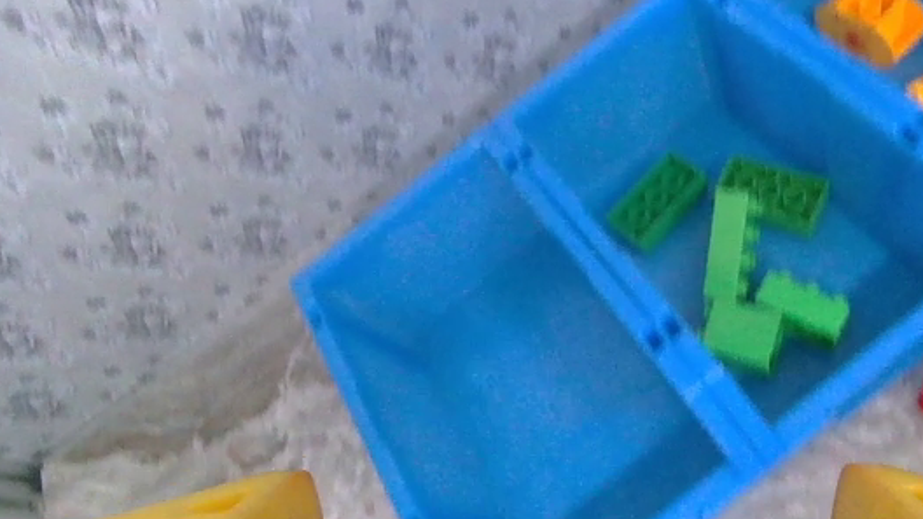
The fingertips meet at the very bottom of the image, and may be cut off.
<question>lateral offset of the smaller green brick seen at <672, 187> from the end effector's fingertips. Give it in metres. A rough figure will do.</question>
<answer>0.07 to the right</answer>
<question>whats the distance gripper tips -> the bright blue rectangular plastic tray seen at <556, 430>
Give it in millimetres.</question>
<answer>346</answer>
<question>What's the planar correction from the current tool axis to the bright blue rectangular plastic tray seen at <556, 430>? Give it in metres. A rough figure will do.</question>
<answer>0.01 to the left, 0.22 down</answer>
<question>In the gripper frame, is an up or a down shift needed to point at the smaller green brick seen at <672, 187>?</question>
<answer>down</answer>
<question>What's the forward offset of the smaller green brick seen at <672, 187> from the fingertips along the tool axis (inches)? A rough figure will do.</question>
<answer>14</answer>
